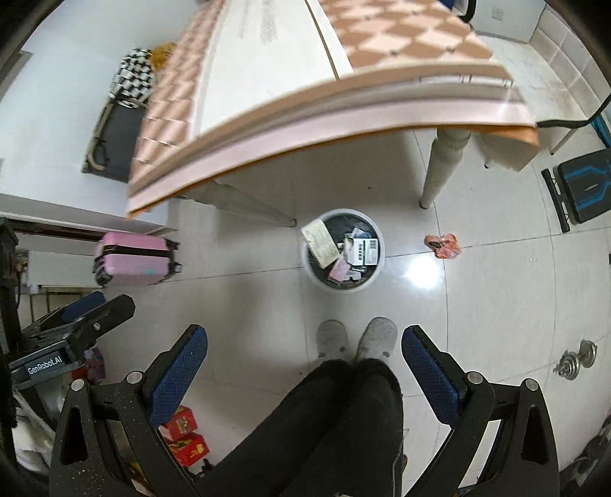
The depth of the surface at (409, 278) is 83.5 cm.
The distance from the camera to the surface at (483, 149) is 72.2 cm.
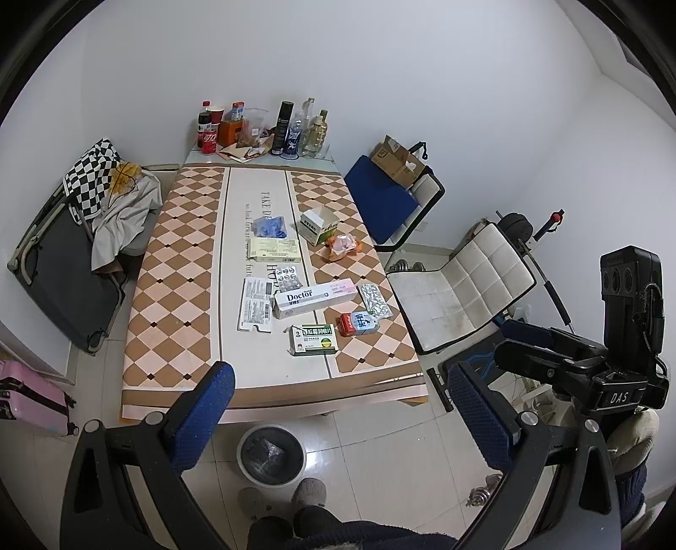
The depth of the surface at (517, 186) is 162.3 cm.
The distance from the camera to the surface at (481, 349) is 152.1 cm.
